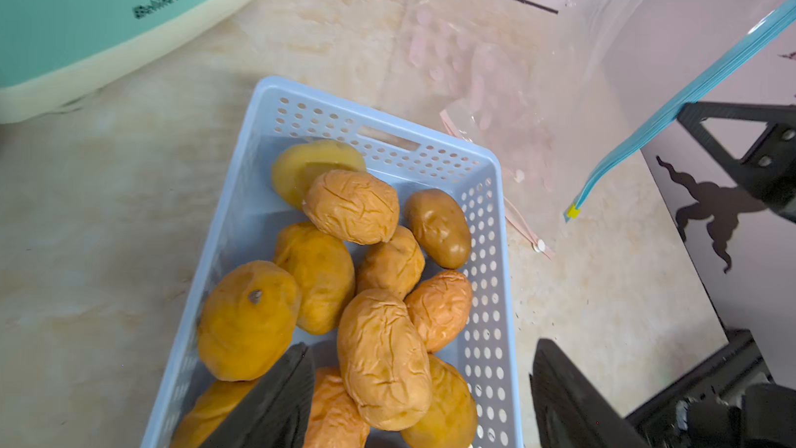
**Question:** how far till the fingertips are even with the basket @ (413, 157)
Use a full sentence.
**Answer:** The forward offset of the basket @ (413, 157) from the gripper's fingertips along the tool axis is 0.28 m.

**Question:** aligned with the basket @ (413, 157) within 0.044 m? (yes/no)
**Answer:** no

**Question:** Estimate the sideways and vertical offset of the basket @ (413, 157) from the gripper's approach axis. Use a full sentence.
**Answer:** It's 0.01 m to the left and 0.06 m down in the gripper's frame.

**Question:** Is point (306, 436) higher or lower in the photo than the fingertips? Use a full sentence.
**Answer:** In the photo, point (306, 436) appears lower than the fingertips.

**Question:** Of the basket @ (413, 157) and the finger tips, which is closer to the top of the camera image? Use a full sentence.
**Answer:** The basket @ (413, 157) is nearer the top of the camera image than the finger tips.

